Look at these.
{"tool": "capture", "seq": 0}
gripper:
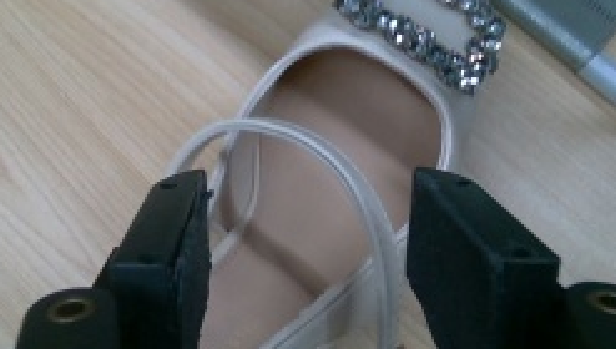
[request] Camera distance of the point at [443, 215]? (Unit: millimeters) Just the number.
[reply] 91
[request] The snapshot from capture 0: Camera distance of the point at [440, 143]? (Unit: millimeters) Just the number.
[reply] 185
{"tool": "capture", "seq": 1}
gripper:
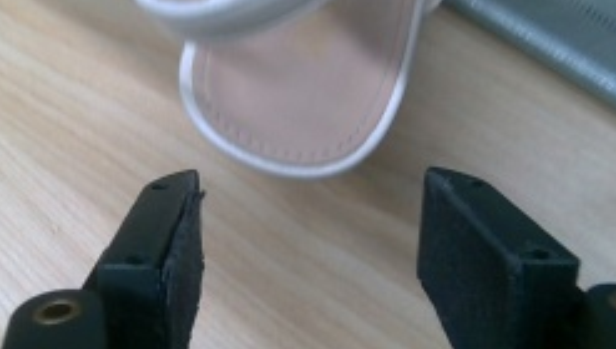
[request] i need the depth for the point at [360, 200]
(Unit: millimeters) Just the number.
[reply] 182
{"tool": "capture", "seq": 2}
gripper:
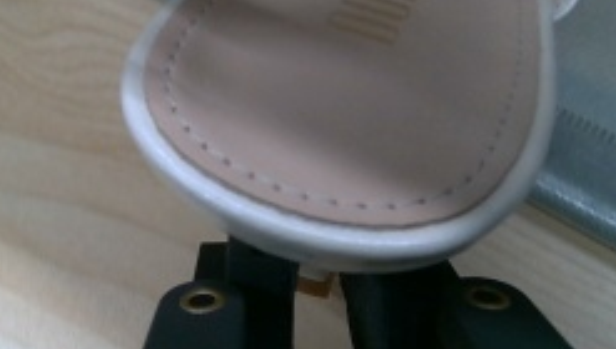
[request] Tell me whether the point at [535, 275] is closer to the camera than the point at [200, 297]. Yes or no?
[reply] no
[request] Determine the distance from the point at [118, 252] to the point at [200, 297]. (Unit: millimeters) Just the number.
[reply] 73
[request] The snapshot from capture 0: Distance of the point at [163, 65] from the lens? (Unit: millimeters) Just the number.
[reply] 214
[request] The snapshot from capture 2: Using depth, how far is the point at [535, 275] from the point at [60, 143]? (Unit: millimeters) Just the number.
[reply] 131
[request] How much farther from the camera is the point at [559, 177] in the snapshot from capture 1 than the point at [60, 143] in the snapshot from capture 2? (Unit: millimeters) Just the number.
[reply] 35
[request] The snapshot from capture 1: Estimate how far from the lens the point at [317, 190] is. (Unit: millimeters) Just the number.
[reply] 183
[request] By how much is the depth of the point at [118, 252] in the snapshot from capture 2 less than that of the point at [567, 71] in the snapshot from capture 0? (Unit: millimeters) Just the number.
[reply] 85
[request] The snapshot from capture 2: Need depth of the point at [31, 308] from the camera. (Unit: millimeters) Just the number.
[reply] 133
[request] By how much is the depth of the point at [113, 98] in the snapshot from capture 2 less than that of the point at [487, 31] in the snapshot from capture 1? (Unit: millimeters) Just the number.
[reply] 43
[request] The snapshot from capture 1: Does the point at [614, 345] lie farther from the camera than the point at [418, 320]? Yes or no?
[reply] no
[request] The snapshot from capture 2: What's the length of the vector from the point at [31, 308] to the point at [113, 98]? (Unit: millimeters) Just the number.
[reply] 62
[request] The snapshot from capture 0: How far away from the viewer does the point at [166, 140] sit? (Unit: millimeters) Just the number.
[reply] 209
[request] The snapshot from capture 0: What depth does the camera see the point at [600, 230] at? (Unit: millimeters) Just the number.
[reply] 212
